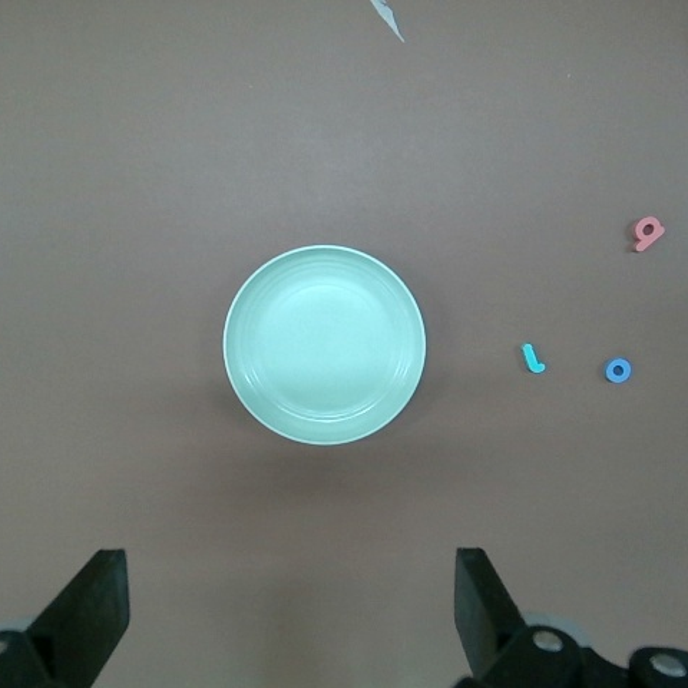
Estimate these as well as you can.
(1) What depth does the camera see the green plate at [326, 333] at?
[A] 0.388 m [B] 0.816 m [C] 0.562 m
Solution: C
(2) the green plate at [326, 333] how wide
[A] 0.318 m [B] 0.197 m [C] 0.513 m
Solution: B
